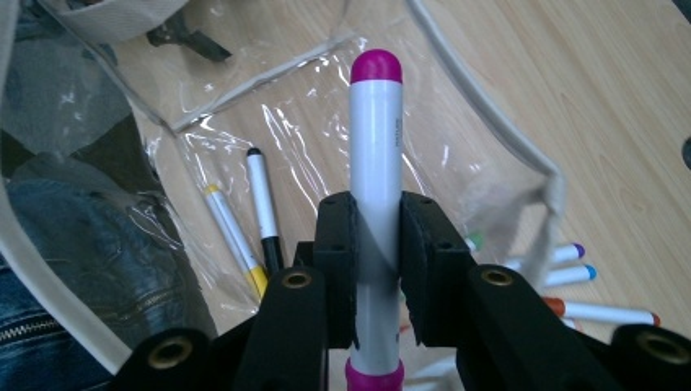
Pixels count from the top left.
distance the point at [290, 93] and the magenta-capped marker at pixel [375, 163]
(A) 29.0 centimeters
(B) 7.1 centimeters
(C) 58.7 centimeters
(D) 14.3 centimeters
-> A
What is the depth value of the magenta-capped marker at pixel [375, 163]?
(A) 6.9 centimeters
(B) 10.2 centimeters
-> B
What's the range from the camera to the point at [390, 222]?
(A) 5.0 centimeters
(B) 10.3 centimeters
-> B
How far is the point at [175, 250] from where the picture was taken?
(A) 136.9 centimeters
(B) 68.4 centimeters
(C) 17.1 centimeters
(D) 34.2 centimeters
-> D
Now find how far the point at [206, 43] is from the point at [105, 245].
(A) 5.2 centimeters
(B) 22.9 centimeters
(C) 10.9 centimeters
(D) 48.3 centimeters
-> B
